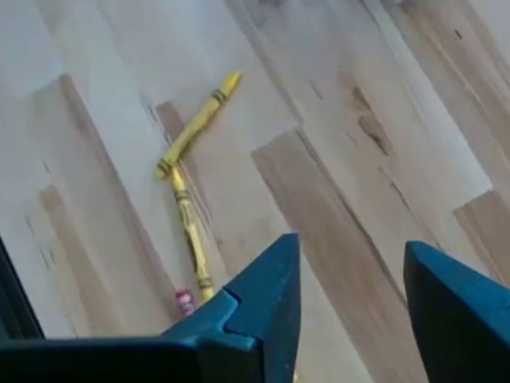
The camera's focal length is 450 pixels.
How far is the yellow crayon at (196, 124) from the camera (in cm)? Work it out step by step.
Actual size ≈ 9.2 cm
Opposite edges: (157, 175), (239, 72)
Size in pixels = sqrt((239 - 157)^2 + (175 - 72)^2) = 132 px
Depth = focal length * actual size / size in pixels = 450 * 9.2 / 132 = 31.4 cm
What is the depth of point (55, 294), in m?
0.306
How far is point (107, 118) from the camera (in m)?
0.318
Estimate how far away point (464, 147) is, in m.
0.302
